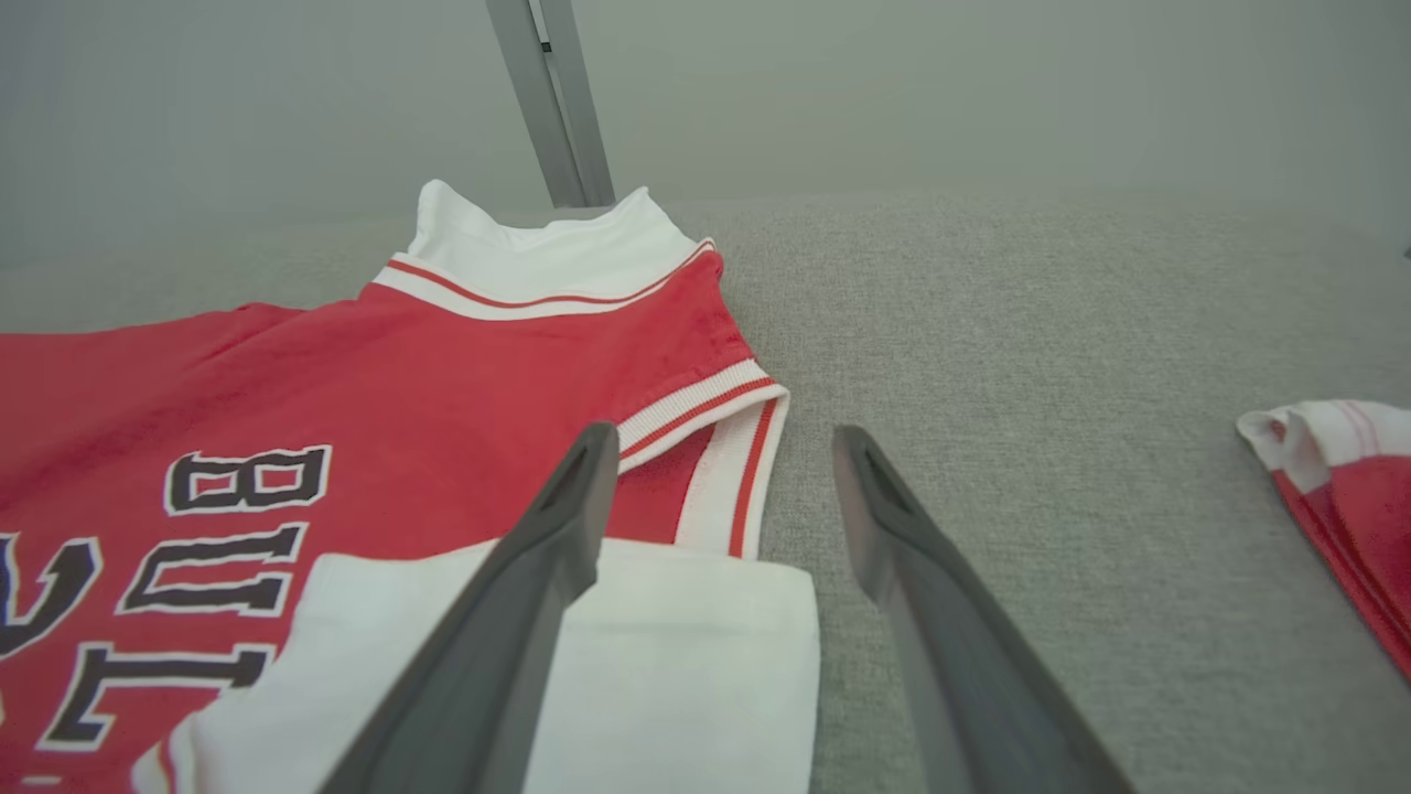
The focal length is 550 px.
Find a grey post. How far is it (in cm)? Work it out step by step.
Location: (551, 100)
Edge pixels: (520, 108), (590, 92)
Size in pixels = √((590 − 520)² + (108 − 92)²) = 72 px
Actual size ≈ 7.8 cm
Depth = focal length × actual size / size in pixels = 550 × 7.8 / 72 = 59.6 cm
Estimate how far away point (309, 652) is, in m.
0.134
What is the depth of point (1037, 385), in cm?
17.9
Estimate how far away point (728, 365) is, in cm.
17.4
